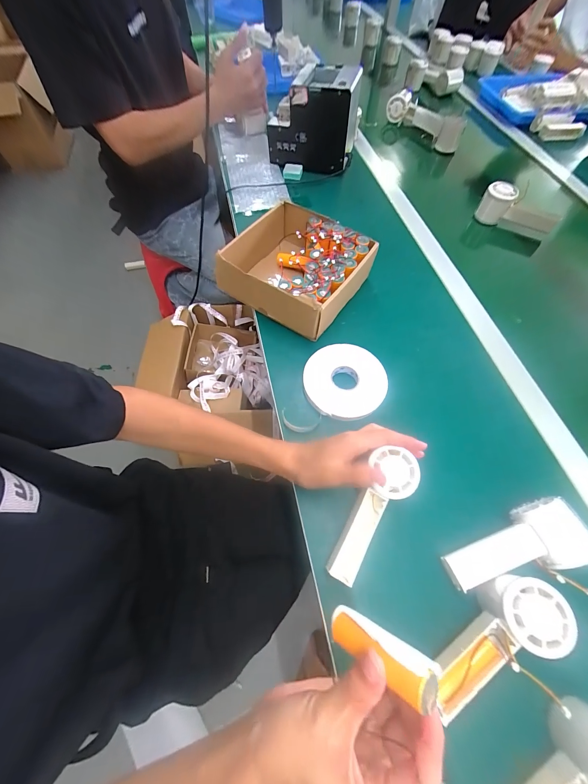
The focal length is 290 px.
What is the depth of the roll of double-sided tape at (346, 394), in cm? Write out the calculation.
Edges: (302, 382), (388, 382)
True size ≈ 12.6 cm
Apparent size = 388 − 302 = 86 px
Depth = focal length × true size ÷ apparent size = 290 × 12.6 ÷ 86 = 42.5 cm
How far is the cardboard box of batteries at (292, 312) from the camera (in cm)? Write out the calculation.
Edges: (239, 234), (354, 295)
True size ≈ 22.0 cm
Apparent size = √((354 − 239)² + (295 − 234)²) = 130 px
Depth = focal length × true size ÷ apparent size = 290 × 22.0 ÷ 130 = 49.1 cm
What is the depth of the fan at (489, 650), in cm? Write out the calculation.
Edges: (437, 697), (575, 618)
True size ≈ 14.7 cm
Apparent size = √((575 − 437)² + (697 − 618)²) = 159 px
Depth = focal length × true size ÷ apparent size = 290 × 14.7 ÷ 159 = 26.8 cm
